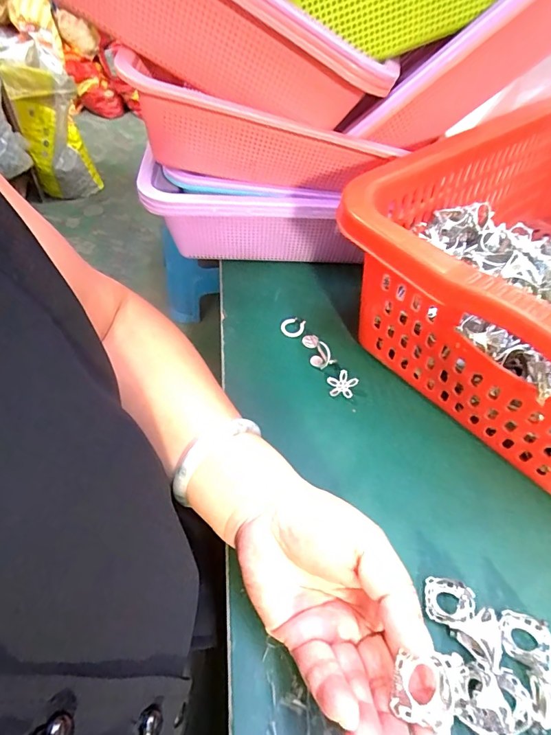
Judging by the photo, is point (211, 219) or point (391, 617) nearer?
point (391, 617)

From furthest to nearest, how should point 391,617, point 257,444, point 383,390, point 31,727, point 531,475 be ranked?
point 383,390 → point 531,475 → point 257,444 → point 391,617 → point 31,727

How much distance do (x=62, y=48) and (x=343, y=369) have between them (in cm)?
271.4

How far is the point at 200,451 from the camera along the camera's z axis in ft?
0.823

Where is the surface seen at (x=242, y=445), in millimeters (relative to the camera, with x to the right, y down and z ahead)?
(-20, 48, 257)

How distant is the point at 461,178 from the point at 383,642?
37.3 cm

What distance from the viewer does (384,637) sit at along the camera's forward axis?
0.213 meters

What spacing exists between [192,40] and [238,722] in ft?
1.470

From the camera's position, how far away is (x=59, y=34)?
2.129 metres

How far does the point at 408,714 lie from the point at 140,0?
18.36 inches

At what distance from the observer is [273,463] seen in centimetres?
25.3

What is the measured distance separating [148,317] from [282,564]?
19.4cm

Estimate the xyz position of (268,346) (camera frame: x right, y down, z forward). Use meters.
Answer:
(-0.007, -0.020, 0.395)

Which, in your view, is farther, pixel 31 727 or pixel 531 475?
pixel 531 475

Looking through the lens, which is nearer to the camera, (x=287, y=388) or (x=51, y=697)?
(x=51, y=697)

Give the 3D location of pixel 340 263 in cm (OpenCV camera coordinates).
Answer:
(7.5, -12.0, 47.9)

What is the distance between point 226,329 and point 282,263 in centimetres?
12.2

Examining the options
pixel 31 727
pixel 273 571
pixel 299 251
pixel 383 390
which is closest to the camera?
pixel 31 727

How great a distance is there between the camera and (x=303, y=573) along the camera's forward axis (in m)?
0.218

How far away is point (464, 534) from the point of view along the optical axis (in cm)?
29.2

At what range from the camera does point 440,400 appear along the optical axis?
13.64 inches

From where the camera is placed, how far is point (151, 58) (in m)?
0.331

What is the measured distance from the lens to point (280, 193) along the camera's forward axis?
1.301ft
